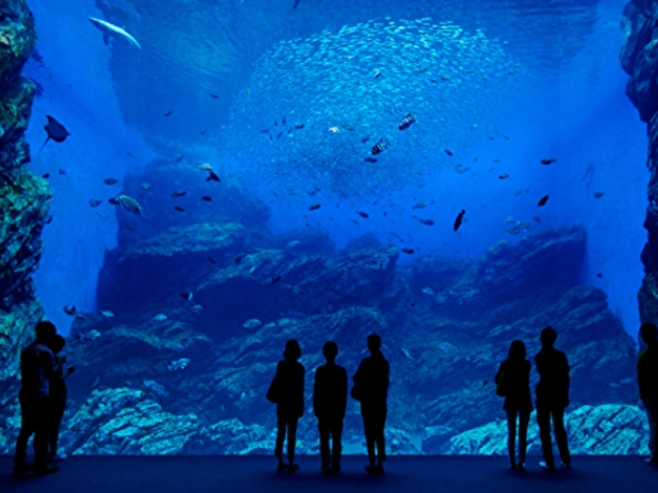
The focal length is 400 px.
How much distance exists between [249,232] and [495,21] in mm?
22988

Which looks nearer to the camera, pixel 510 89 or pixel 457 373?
pixel 457 373

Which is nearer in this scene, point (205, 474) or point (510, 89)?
point (205, 474)

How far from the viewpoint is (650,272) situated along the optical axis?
1071 centimetres

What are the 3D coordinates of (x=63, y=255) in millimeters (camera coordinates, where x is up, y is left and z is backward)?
(-529, 15302, -24613)

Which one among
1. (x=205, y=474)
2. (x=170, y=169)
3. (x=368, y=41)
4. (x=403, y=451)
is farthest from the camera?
(x=170, y=169)

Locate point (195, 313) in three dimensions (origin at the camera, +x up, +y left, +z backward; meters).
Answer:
(-4.08, 8.04, -24.99)

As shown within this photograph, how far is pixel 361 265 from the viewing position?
83.9 ft

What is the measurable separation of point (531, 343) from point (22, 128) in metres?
23.9

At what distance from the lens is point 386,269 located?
2626cm

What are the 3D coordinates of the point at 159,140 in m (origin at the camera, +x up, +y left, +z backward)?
(11.25, 17.90, -44.10)

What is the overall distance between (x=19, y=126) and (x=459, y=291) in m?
26.9

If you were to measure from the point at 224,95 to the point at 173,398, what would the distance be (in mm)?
24774

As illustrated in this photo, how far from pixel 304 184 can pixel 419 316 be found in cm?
2356

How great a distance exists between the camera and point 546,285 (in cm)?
2763

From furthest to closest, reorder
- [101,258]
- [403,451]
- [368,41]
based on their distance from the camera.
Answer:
[101,258] → [368,41] → [403,451]

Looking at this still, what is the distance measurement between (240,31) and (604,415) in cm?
2715

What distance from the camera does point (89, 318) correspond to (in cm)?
2447

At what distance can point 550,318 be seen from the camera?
2309 cm

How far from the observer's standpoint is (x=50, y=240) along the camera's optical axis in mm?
23831

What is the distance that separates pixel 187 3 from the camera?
22.7 m

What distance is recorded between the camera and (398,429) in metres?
18.5
